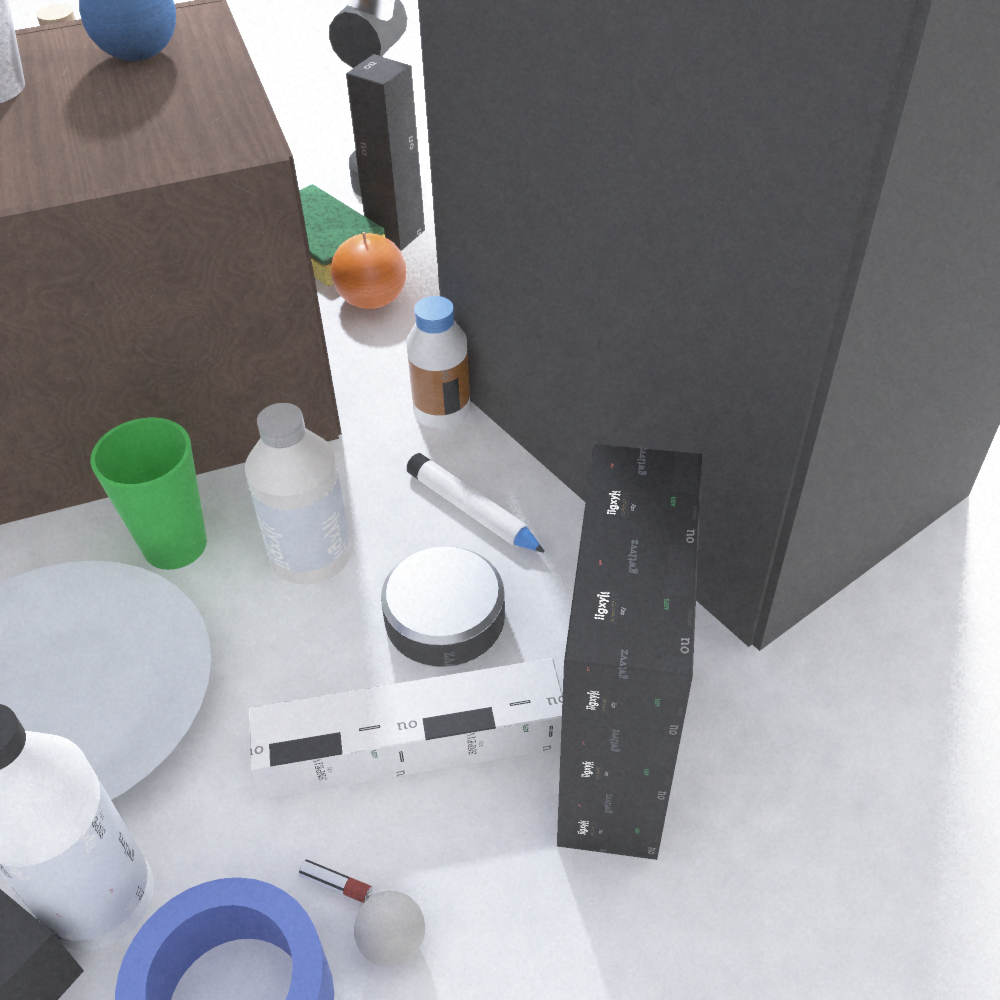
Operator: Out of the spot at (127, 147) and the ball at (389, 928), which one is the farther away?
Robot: spot at (127, 147)
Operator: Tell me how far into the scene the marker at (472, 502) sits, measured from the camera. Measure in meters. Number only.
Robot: 0.845
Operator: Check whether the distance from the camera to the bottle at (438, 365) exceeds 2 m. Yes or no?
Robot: No.
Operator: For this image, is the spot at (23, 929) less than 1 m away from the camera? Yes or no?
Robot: Yes.
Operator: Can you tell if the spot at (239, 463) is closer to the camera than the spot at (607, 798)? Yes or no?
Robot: No.
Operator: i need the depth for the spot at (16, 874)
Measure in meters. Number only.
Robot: 0.566
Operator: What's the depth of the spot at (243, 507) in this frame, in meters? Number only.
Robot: 0.870
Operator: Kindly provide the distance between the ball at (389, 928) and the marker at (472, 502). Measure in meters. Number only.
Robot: 0.333
